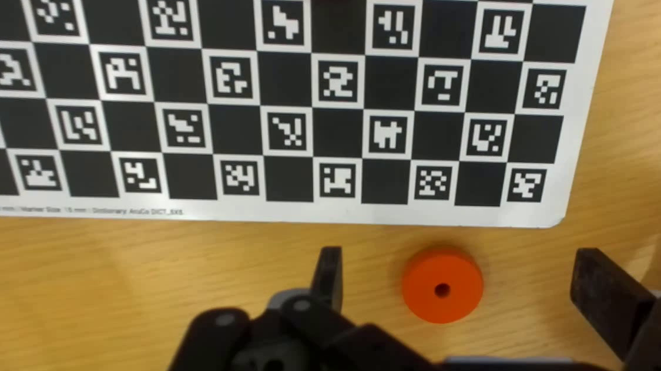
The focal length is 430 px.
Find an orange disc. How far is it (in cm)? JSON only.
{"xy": [442, 279], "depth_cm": 19.3}
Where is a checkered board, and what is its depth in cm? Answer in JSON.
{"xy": [356, 105], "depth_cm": 16.8}
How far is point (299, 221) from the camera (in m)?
0.186
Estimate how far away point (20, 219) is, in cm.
18.8
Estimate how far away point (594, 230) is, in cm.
19.9
